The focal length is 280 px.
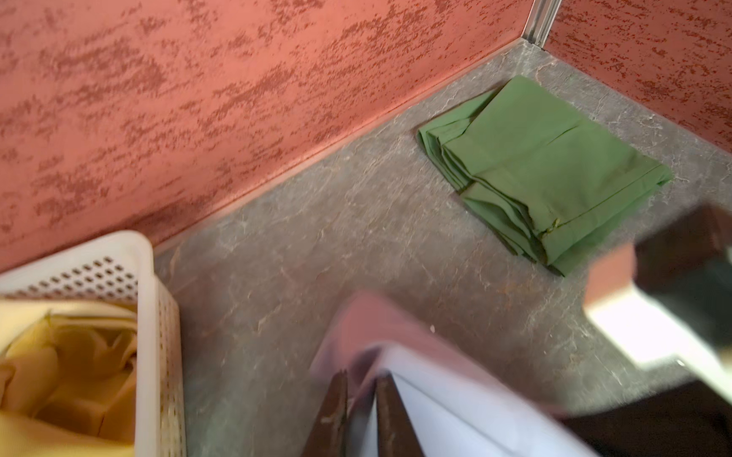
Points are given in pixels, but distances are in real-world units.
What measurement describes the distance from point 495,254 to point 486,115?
0.194 meters

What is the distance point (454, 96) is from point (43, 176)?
538 mm

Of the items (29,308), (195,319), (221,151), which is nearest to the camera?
(29,308)

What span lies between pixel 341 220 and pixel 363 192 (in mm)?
52

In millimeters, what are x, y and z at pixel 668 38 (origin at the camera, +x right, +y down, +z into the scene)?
(453, -268, 429)

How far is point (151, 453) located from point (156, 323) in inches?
3.45

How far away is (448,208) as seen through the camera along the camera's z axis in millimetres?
385

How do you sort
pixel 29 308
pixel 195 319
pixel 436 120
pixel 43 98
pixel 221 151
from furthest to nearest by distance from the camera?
pixel 436 120 → pixel 221 151 → pixel 195 319 → pixel 29 308 → pixel 43 98

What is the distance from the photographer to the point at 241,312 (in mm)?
344

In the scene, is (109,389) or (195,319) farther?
(195,319)

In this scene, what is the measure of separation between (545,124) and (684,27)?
0.251 meters

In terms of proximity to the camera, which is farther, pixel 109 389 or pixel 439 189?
pixel 439 189

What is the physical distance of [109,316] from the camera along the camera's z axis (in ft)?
0.960

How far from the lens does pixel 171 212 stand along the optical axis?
1.288 feet

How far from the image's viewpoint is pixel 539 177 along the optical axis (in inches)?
14.21

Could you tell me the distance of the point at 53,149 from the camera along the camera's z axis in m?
0.269

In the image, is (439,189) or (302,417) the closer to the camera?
(302,417)

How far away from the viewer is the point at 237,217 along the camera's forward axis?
0.408 m

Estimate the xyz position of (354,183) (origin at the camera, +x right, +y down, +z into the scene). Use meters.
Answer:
(-0.017, -0.062, 0.417)

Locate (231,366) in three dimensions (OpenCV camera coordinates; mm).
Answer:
(-150, 143, 316)

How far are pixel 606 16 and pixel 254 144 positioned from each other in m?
0.606

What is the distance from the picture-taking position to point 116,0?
22.4 cm

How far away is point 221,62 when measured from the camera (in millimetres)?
298
